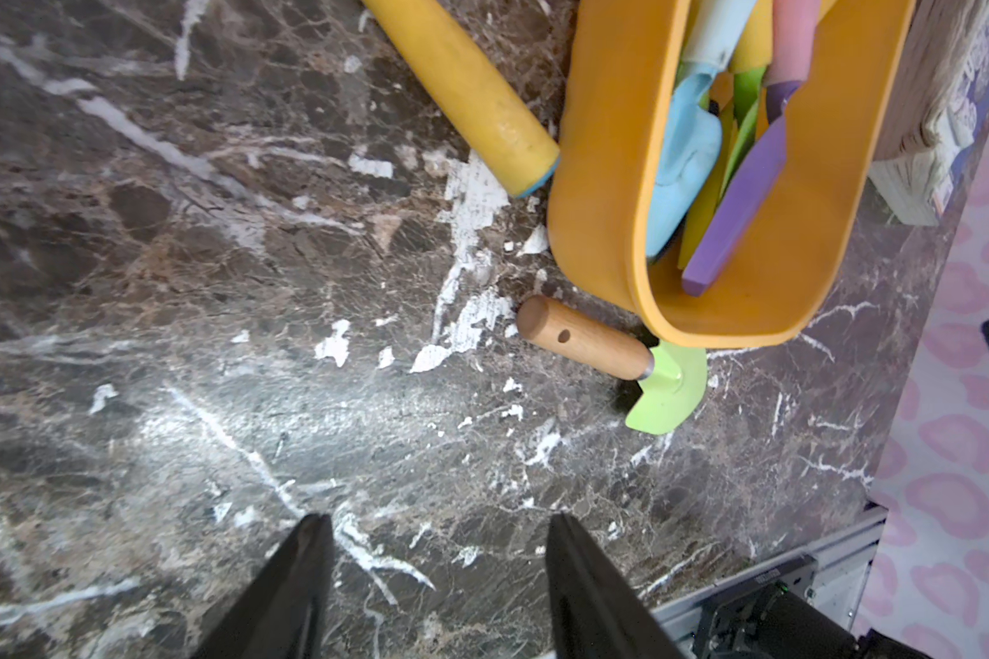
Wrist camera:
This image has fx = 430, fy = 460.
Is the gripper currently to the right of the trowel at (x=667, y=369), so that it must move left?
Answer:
no
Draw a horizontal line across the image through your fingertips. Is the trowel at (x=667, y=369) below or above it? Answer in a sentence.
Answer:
The trowel at (x=667, y=369) appears above the fingertips in the image.
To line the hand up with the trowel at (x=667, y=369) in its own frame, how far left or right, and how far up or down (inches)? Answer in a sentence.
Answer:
Shift 5.5 inches right and 2.6 inches down.
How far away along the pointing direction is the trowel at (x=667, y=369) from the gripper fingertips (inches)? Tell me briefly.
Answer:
Around 5.9 inches forward.
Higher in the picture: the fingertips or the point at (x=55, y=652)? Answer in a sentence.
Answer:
In the picture, the fingertips appear higher than the point at (x=55, y=652).
